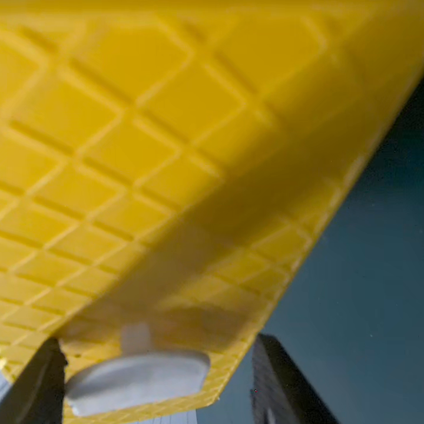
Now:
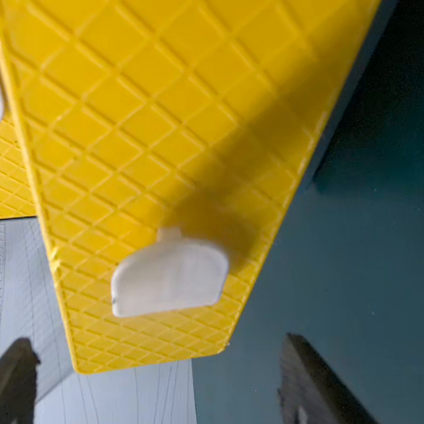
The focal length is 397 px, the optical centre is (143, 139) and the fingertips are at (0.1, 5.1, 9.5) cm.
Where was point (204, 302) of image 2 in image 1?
[182, 394]
